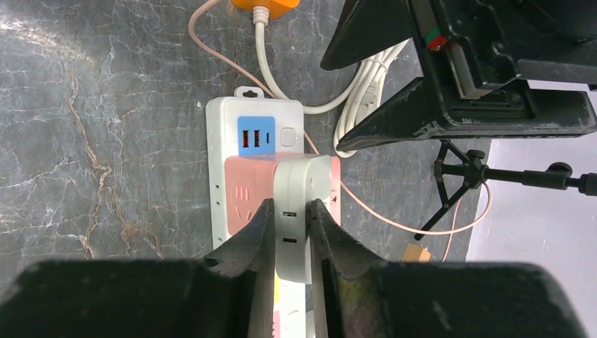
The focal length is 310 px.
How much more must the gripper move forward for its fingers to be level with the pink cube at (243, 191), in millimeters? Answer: 40 mm
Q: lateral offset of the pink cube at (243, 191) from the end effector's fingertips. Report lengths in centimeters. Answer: left: 3.6 cm
